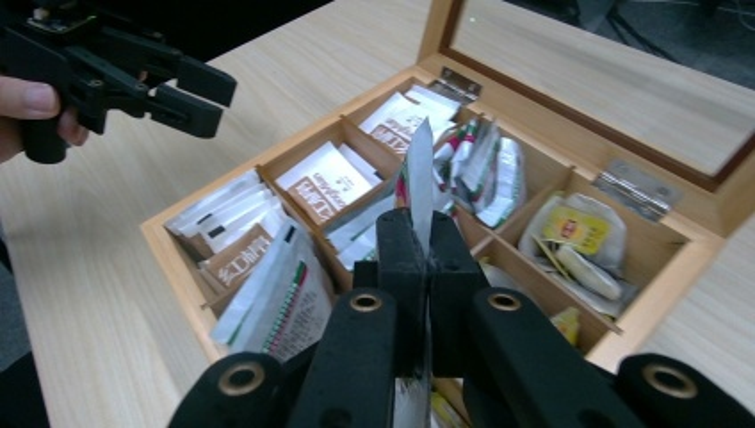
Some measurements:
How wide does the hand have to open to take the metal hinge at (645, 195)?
approx. 20 millimeters
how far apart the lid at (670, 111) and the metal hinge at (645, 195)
approx. 207 millimeters
